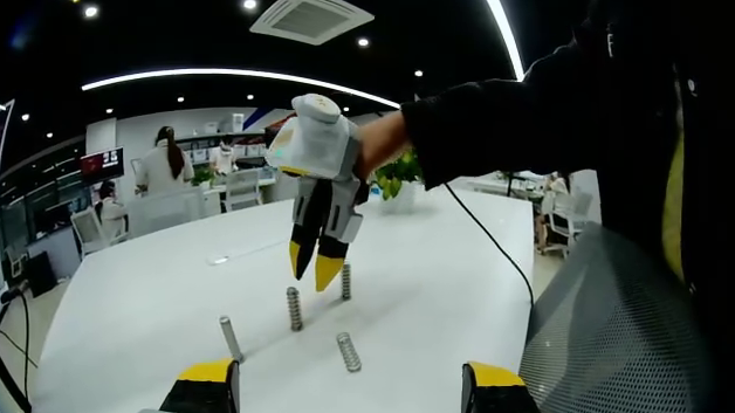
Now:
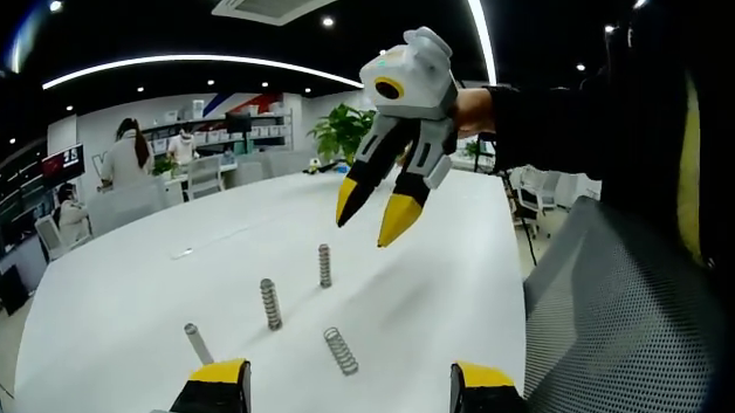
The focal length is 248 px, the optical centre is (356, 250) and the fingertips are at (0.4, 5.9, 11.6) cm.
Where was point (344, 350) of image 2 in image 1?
[352, 352]
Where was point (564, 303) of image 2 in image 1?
[568, 322]
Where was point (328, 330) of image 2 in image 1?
[340, 334]
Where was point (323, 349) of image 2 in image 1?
[334, 350]
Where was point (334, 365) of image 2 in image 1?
[341, 364]
